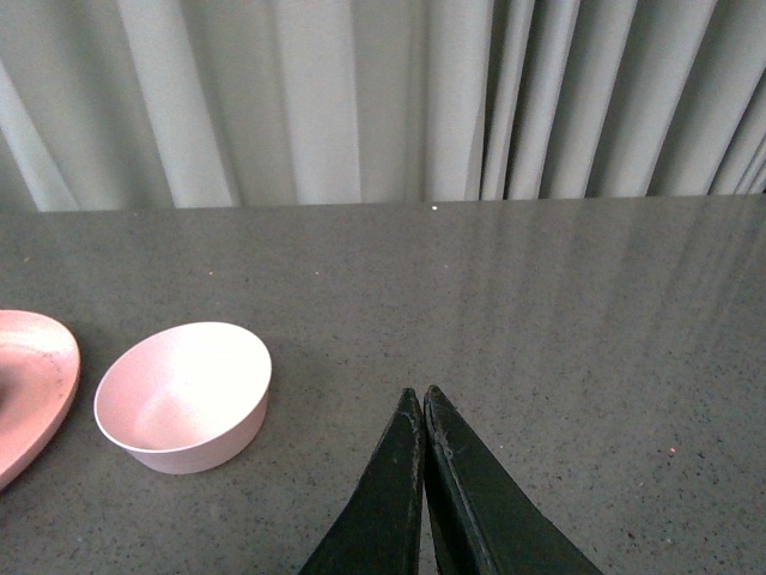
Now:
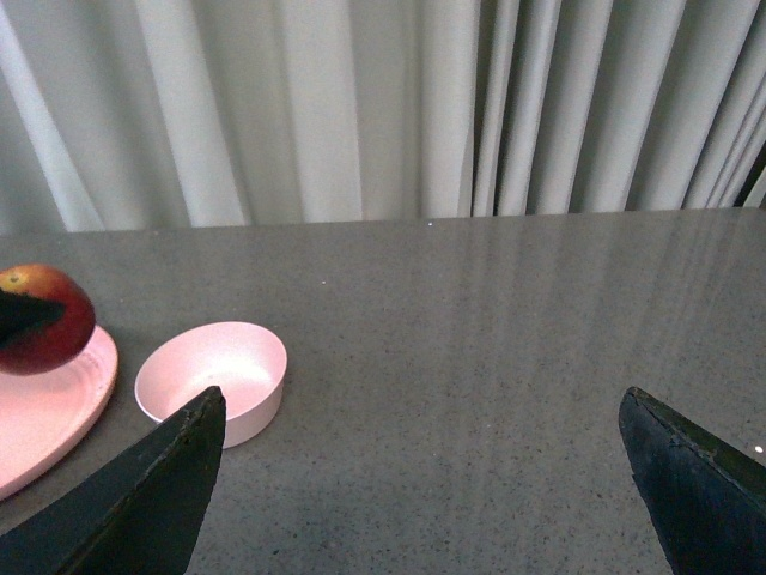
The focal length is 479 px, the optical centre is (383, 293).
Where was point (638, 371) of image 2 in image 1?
[669, 383]
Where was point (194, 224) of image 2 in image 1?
[177, 205]
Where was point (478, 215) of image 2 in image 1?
[487, 198]
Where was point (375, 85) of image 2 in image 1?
[376, 52]
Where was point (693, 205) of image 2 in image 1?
[721, 190]
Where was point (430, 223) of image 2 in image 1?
[434, 207]
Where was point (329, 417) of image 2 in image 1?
[320, 434]
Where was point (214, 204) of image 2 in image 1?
[200, 184]
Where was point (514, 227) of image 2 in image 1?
[526, 212]
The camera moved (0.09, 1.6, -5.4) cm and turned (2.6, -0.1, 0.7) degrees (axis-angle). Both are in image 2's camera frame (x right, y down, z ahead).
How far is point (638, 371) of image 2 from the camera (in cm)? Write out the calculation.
In image 1: (669, 383)
Lens distortion: small
With the camera's turn undone = (669, 383) rotated by (-2.6, 0.1, -0.7) degrees = (674, 402)
Parallax in x = 674 - 638 = 36 px
Pixels from centre = 674 - 383 = 291 px
Depth = (focal length * move right - pixels from centre * move ahead) / parallax = (479 * 0.09 - 291 * (-5.4)) / 36 = (43.11 - (-1571.4)) / 36 = 1614.51 / 36 = 44.8 cm
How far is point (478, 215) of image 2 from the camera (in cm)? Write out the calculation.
In image 1: (487, 198)
Lens distortion: small
With the camera's turn undone = (487, 198) rotated by (-2.6, 0.1, -0.7) degrees = (486, 219)
Parallax in x = 486 - 478 = 8 px, too small to triangulate
Estimated depth ~ 72.9 cm
